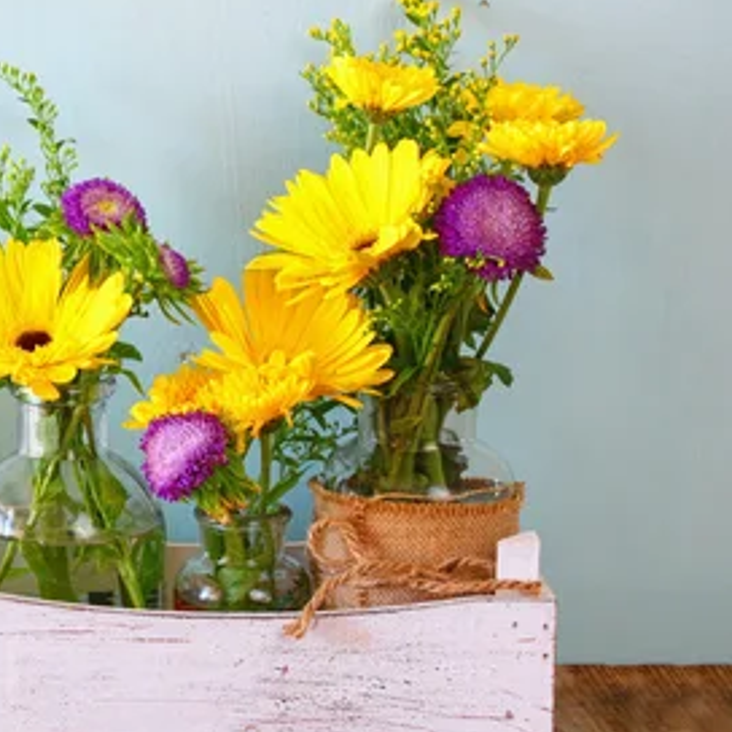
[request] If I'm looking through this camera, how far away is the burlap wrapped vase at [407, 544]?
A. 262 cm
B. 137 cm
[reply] B.
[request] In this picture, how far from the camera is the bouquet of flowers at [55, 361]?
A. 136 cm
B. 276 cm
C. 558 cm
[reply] A.
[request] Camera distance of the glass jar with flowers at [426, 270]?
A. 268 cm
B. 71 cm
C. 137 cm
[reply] C.
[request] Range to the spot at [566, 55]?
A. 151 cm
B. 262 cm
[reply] A.
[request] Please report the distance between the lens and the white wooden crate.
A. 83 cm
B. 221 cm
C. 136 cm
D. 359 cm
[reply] C.
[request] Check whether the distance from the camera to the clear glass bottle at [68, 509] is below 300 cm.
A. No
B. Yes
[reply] B.
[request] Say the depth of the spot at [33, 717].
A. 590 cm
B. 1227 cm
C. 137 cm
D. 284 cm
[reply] C.
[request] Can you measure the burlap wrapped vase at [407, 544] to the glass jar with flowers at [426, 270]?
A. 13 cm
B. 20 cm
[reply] A.
